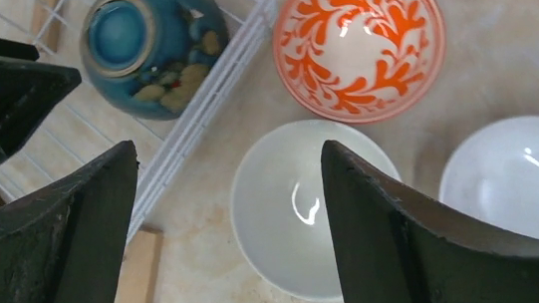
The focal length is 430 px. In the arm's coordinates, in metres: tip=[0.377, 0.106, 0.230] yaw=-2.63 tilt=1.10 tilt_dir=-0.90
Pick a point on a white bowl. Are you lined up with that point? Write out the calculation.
White bowl: pixel (279, 216)
Spot straight below the gripper: (308, 166)
Gap right in the picture ≈ -0.023 m
Gap up in the picture ≈ -0.039 m
Picture right, in the arm's axes = (cos(yaw), sin(yaw)) = (cos(-2.63), sin(-2.63)) = (-0.872, -0.490)
Picture up, in the arm's axes = (-sin(yaw), cos(yaw)) = (0.490, -0.872)
Move = gap right × picture right + gap up × picture up = -0.023 × (-0.872, -0.490) + (-0.039) × (0.490, -0.872) = (0.001, 0.045) m
New position = tip + move = (0.377, 0.106) + (0.001, 0.045) = (0.378, 0.151) m
Distance to move = √(0.001² + 0.045²) = 0.045 m
Lined up (within 0.02 m)? 0.045 ≥ 0.02, so no
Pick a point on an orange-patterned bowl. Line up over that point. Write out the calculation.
Orange-patterned bowl: pixel (359, 39)
Spot straight below the gripper: (308, 166)
Gap right in the picture ≈ 0.043 m
Gap up in the picture ≈ 0.097 m
Picture right, in the arm's axes = (cos(yaw), sin(yaw)) = (cos(-2.63), sin(-2.63)) = (-0.872, -0.490)
Picture up, in the arm's axes = (-sin(yaw), cos(yaw)) = (0.490, -0.872)
Move = gap right × picture right + gap up × picture up = 0.043 × (-0.872, -0.490) + 0.097 × (0.490, -0.872) = (0.010, -0.106) m
New position = tip + move = (0.377, 0.106) + (0.010, -0.106) = (0.387, 0.000) m
Distance to move = √(0.010² + (-0.106)²) = 0.106 m
Already lined up (within 0.02 m)? 0.106 ≥ 0.02, so no
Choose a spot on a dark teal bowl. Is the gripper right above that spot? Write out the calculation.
Dark teal bowl: pixel (153, 41)
Spot straight below the gripper: (308, 166)
Gap right in the picture ≈ -0.092 m
Gap up in the picture ≈ 0.083 m
Picture right, in the arm's axes = (cos(yaw), sin(yaw)) = (cos(-2.63), sin(-2.63)) = (-0.872, -0.490)
Picture up, in the arm's axes = (-sin(yaw), cos(yaw)) = (0.490, -0.872)
Move = gap right × picture right + gap up × picture up = -0.092 × (-0.872, -0.490) + 0.083 × (0.490, -0.872) = (0.121, -0.027) m
New position = tip + move = (0.377, 0.106) + (0.121, -0.027) = (0.498, 0.079) m
Distance to move = √(0.121² + (-0.027)²) = 0.124 m
Lined up (within 0.02 m)? 0.124 ≥ 0.02, so no
